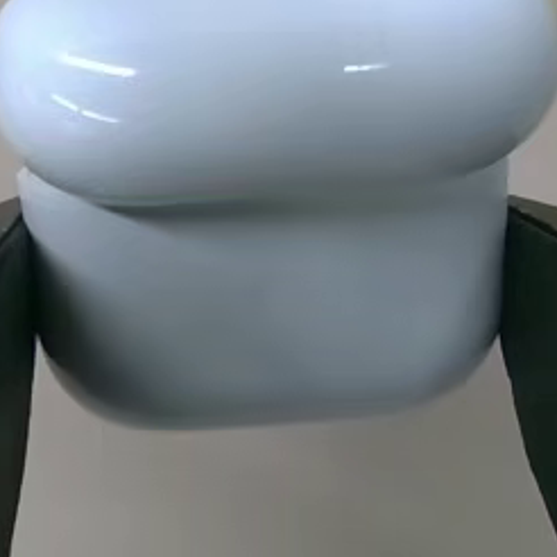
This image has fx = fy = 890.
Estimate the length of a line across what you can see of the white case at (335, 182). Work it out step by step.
True span ≈ 4.7 cm
Edges: (23, 205), (506, 170)
Span in the image = √((506 − 23)² + (205 − 170)²) = 484 px
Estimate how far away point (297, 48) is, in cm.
7.4
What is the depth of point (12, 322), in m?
0.083
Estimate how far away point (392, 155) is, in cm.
7.6
